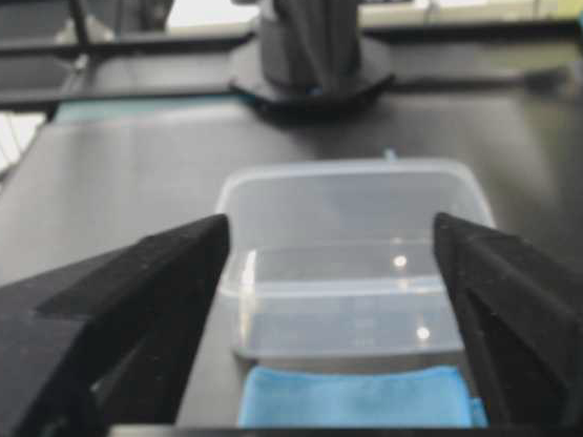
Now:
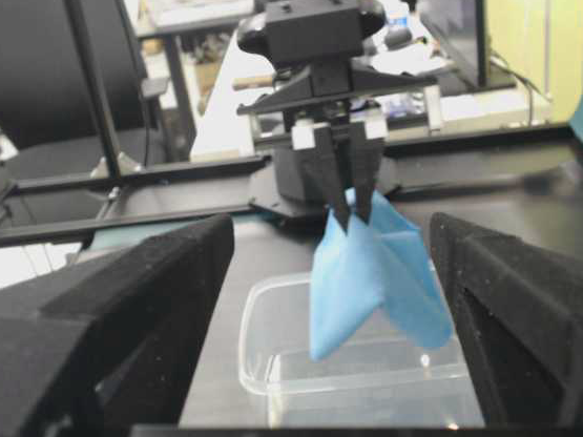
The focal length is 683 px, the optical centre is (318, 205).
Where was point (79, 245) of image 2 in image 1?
[42, 116]
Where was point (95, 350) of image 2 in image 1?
on the gripper
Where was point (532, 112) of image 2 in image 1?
[538, 4]
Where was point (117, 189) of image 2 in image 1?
[85, 57]
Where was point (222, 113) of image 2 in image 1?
out of view
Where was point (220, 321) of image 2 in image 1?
[192, 210]
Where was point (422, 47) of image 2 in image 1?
out of view
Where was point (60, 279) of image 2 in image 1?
on the gripper
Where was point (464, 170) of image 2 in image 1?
[463, 63]
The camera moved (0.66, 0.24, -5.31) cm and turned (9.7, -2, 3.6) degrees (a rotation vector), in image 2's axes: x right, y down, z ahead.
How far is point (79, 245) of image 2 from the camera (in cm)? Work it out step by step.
In image 1: (42, 116)
Lens distortion: small
With the camera's turn undone = (42, 116) rotated by (-9.7, 2, -3.6) degrees = (69, 249)
Shift in x = 69 - 79 = -10 px
Pixels from centre = 69 - 318 = -249 px
Depth = (focal length * move right - pixels from centre * move ahead) / shift = (683 * 0.66 - (-249) * (-5.31)) / (-10) = (450.78 - 1322.19) / (-10) = -871.41 / (-10) = 87.1 cm
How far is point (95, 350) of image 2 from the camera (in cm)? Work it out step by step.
In image 1: it moves with the camera, so can't triangulate
Depth by eye ≈ 8.6 cm
